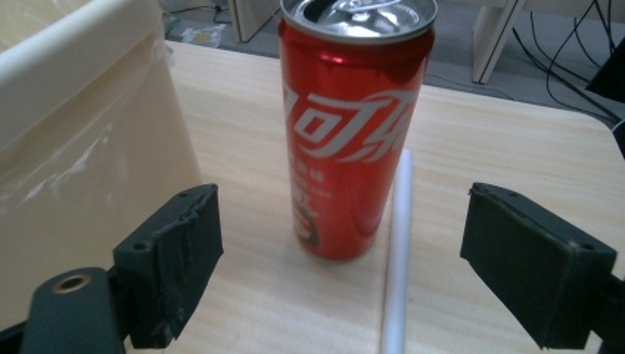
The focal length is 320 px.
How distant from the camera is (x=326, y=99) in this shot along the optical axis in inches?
4.68

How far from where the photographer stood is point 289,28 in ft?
0.370

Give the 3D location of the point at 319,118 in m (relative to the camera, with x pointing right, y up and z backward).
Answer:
(0.003, 0.023, -0.126)

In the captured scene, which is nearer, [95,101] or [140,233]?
[140,233]

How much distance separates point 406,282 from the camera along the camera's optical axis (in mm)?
196

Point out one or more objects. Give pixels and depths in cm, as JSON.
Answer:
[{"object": "thin white tube", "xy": [397, 251], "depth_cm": 20.8}, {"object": "cream square bin", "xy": [89, 126], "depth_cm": 11.0}, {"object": "red drink can", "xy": [354, 126], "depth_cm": 12.5}]

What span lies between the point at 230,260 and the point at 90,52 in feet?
0.462

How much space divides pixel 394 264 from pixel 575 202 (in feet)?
0.503

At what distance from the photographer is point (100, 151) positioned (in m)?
0.118

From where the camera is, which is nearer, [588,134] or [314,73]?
[314,73]

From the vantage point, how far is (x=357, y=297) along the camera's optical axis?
0.628 feet

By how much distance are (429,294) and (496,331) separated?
39 mm

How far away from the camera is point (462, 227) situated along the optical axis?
22.3 cm

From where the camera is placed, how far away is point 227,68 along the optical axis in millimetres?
352

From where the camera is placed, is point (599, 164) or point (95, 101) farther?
point (599, 164)

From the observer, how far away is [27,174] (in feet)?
0.309

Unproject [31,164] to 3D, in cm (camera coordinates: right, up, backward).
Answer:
(-8.3, 0.4, -9.4)

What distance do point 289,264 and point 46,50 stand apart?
159mm
